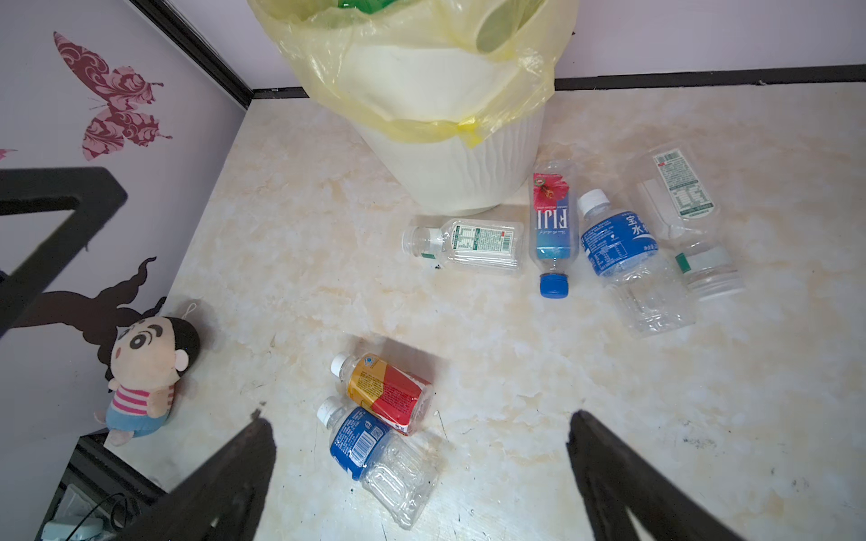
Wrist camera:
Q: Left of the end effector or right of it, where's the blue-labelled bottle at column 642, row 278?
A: The blue-labelled bottle at column 642, row 278 lies to the gripper's right.
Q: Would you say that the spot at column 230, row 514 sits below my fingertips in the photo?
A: Yes.
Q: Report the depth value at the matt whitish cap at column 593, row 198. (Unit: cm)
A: The estimated depth of the matt whitish cap at column 593, row 198 from the camera is 35.8 cm.
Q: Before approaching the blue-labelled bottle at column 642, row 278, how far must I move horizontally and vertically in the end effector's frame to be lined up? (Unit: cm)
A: To center the blue-labelled bottle at column 642, row 278 on the tool axis, the gripper moves 23.0 cm to the right and 7.1 cm down.
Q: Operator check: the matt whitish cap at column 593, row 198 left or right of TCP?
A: Measured against the claw, the matt whitish cap at column 593, row 198 lies right.
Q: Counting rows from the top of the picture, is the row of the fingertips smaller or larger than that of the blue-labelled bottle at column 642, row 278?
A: The row number is larger for the fingertips.
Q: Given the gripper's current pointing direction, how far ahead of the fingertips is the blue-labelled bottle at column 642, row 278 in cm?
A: The forward offset of the blue-labelled bottle at column 642, row 278 from the gripper's fingertips along the gripper's axis is 20.4 cm.
